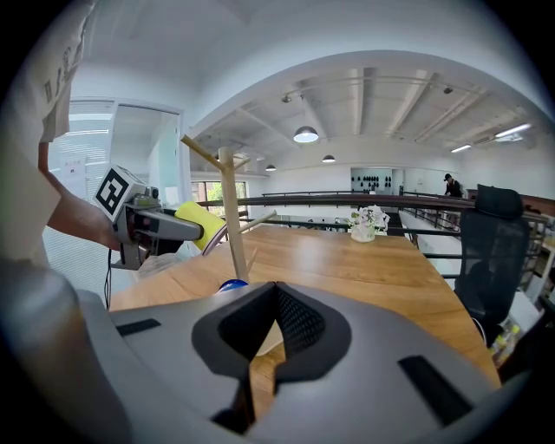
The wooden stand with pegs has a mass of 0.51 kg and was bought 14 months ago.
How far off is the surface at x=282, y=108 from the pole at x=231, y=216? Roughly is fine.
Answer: about 480 centimeters
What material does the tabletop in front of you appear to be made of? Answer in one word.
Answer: Wood
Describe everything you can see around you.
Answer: My gripper is over a wooden table that has a wooden stand with pegs and a small white ornament that looks like flowers. To the left, a person's arm is by another gripper device with a black-and-white square marker, which is holding something yellow. Beyond the table are dark railings, a black mesh office chair, and a large white room with hanging lamps and a person in the distance.
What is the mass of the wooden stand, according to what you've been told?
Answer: 0.51 kg
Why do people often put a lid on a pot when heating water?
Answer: A lid traps heat and steam, so the water heats up faster and uses less energy.
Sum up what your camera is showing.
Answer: It shows a gripper in front of a wooden table with a peg stand on it, while another gripper device holds a yellow object in a bright, open indoor space.
